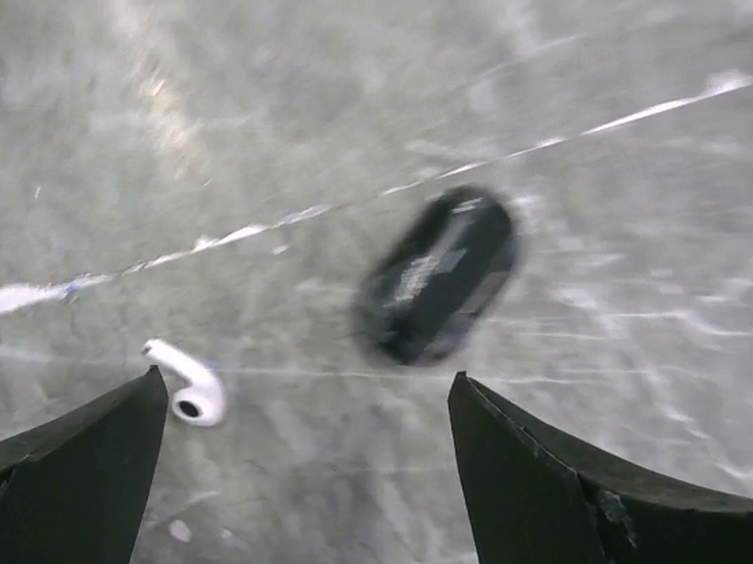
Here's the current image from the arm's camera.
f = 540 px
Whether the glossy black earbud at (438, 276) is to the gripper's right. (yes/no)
yes
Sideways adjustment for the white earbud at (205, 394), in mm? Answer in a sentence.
Laterally, the white earbud at (205, 394) lies away from the gripper tips by 33 mm left.
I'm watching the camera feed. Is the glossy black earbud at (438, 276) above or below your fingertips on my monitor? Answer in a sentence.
In the picture, the glossy black earbud at (438, 276) is above the fingertips.
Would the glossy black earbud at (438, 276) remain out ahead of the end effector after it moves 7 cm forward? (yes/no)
no
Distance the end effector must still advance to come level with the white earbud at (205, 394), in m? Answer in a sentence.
The fingertips would come level with the white earbud at (205, 394) after a forward move of 0.011 m.
